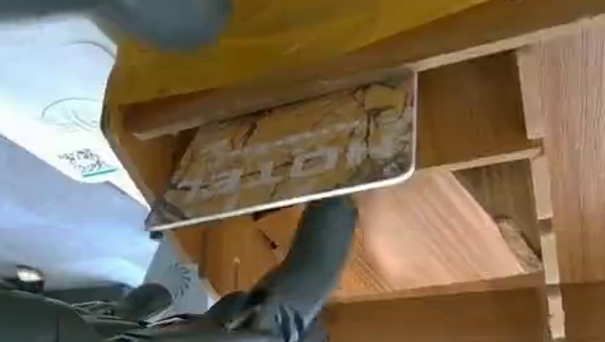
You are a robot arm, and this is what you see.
I want to know how far the brown patterned card at (x=289, y=149) is from the camera.
1: 8.1 centimeters
2: 11.5 centimeters
3: 16.5 centimeters
4: 5.7 centimeters
Answer:
2
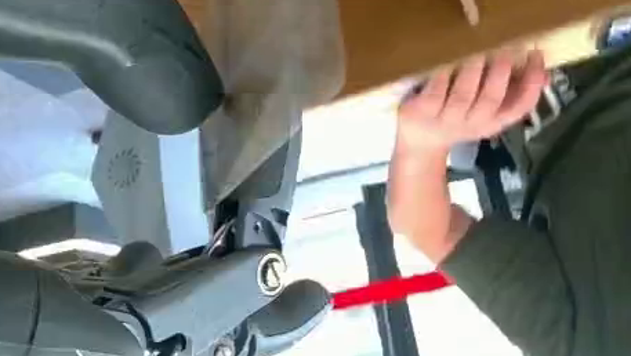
I want to know how far the surface at (x=628, y=72) is from the camera.
1: 79.7 centimeters
2: 40.0 centimeters
3: 20.0 centimeters
4: 158.9 centimeters
Answer:
1
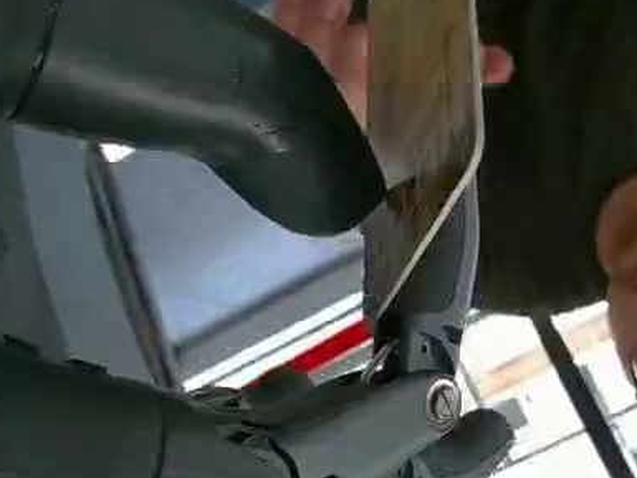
I want to know how far the surface at (x=10, y=270) is from the camera.
1: 124.5 centimeters
2: 77.1 centimeters
Answer:
1
